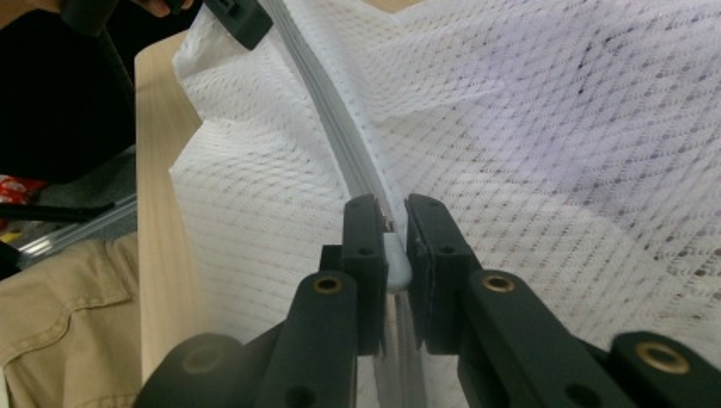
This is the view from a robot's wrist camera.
depth to the spot at pixel (x=395, y=291): 8.8cm
viewer distance to the spot at pixel (x=412, y=82): 21.1cm
the spot at pixel (x=381, y=114) distance from the spot at pixel (x=308, y=175): 6.3cm
depth to the spot at pixel (x=582, y=53): 16.2cm
line length the spot at pixel (x=582, y=53) to the spot at pixel (x=412, y=82): 8.4cm
lens-to-spot at pixel (x=244, y=266) distance: 15.1cm
the spot at pixel (x=244, y=104)/the spot at pixel (x=308, y=175) closer to camera: the spot at pixel (x=308, y=175)
the spot at pixel (x=381, y=114) camera range: 19.7cm
